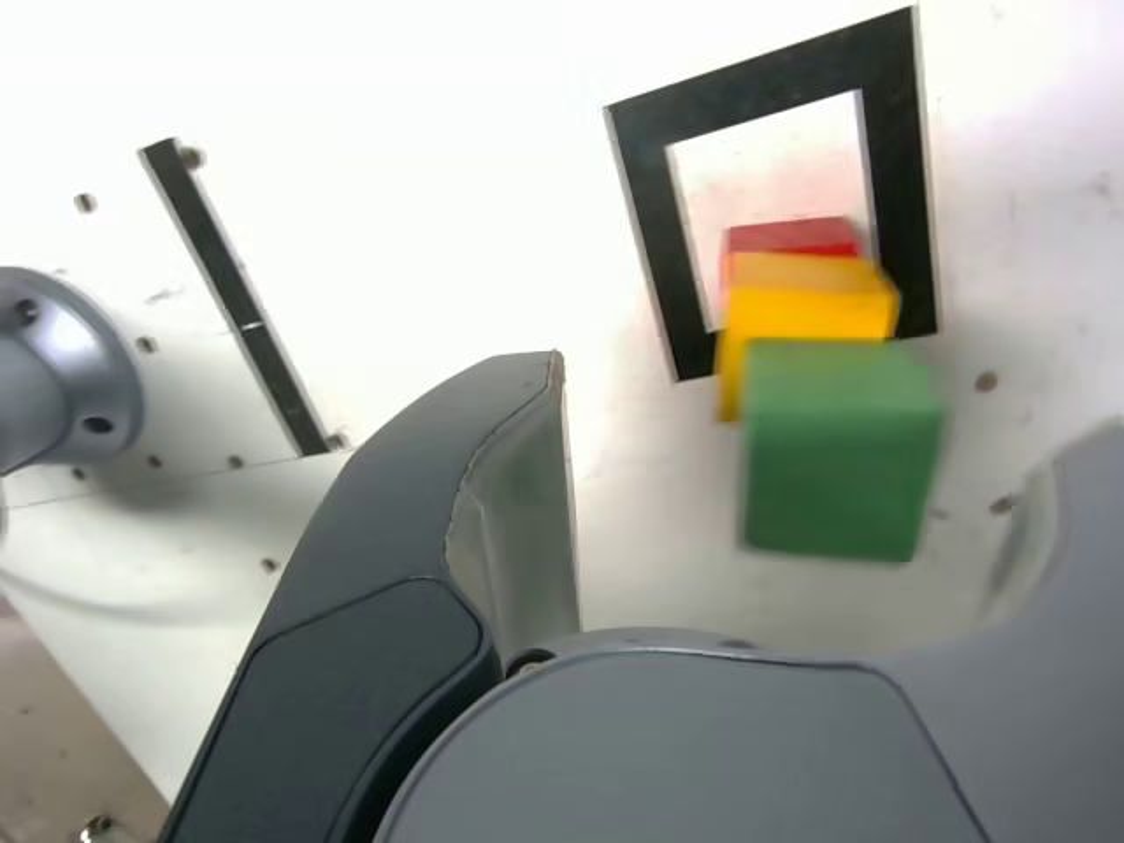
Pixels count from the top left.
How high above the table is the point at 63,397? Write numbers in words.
one inch

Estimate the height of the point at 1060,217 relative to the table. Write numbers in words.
zero inches

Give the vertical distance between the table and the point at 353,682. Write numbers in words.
eight inches

